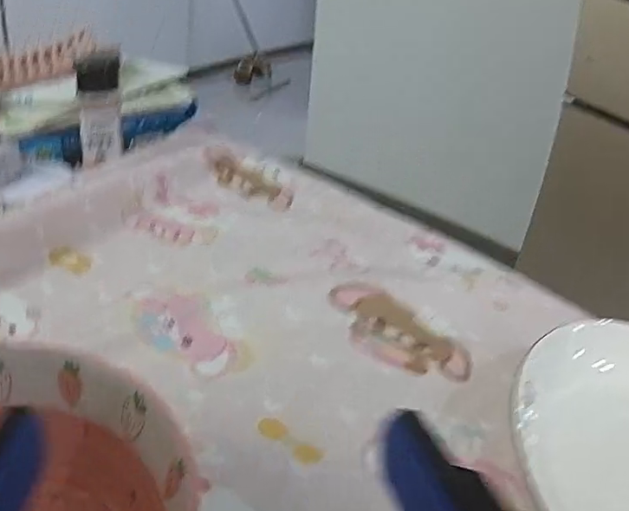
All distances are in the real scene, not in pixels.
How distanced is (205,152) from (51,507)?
35.2 centimetres

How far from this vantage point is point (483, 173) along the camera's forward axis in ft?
5.652

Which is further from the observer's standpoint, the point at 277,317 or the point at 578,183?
the point at 578,183

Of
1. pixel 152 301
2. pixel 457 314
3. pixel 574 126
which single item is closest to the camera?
pixel 152 301

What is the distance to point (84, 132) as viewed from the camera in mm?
412

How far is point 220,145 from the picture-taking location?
48.1 cm

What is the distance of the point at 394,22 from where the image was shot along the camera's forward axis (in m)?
1.648

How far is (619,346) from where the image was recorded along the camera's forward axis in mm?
301

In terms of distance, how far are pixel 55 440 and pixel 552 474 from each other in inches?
9.47

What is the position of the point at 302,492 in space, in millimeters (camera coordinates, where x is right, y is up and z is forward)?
(-2, -106, 223)

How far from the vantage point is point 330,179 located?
6.880 feet

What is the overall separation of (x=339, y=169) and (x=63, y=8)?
1.526 metres

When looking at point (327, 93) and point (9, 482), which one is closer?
point (9, 482)

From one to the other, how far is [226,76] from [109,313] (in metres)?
3.146

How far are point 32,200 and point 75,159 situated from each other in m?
0.122

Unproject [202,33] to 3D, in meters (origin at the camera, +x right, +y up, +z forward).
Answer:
(-0.633, 1.354, 2.978)

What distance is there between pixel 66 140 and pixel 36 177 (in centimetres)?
6.1

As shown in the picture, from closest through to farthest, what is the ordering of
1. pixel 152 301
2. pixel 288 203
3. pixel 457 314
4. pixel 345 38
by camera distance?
pixel 152 301
pixel 457 314
pixel 288 203
pixel 345 38

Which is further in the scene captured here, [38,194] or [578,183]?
[578,183]

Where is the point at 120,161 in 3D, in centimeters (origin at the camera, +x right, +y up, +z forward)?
(-15.9, 8.0, 41.6)

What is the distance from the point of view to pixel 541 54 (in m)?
1.432

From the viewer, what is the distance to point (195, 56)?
3.018 metres

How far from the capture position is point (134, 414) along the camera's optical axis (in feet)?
0.514
